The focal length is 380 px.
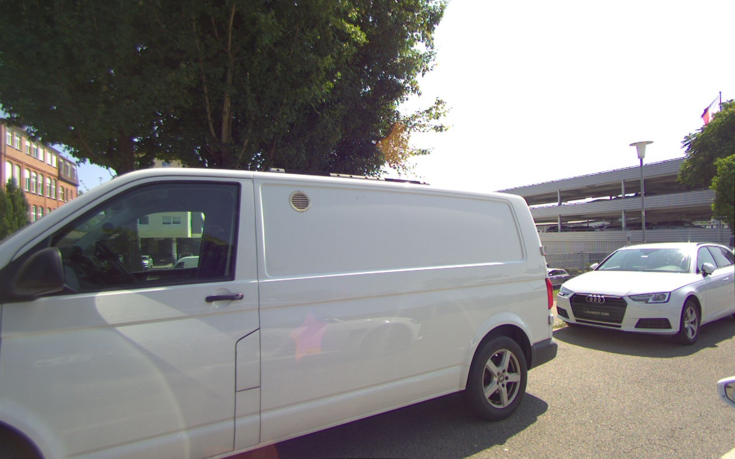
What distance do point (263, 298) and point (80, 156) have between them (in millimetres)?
5295

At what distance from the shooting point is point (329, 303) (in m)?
2.50

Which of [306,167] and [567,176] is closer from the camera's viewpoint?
[306,167]

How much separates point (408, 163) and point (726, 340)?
597 centimetres

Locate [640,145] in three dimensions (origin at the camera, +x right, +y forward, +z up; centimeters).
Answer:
(900, 1254, 276)

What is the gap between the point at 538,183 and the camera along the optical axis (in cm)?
4935

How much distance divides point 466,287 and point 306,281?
140 cm

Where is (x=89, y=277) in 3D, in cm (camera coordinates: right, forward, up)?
(-149, 200, -23)

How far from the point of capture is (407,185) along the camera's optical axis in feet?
25.8

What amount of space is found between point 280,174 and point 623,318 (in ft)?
18.3

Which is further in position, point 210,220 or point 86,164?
point 86,164

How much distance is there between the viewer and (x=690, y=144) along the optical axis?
95.6 ft

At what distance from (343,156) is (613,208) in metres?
41.6

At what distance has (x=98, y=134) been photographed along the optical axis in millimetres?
4662

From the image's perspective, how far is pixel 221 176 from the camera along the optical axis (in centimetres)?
591

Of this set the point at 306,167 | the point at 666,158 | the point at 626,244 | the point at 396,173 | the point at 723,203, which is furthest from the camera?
the point at 626,244

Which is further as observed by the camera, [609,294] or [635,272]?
[635,272]

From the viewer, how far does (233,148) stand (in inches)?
255

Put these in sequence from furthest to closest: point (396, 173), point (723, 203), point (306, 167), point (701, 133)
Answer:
point (701, 133), point (723, 203), point (396, 173), point (306, 167)

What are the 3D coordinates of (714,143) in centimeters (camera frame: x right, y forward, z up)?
(2527, 2768, 627)

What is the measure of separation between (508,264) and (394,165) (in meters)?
5.33

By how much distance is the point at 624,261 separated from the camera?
7.74 m

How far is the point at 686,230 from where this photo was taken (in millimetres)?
33812
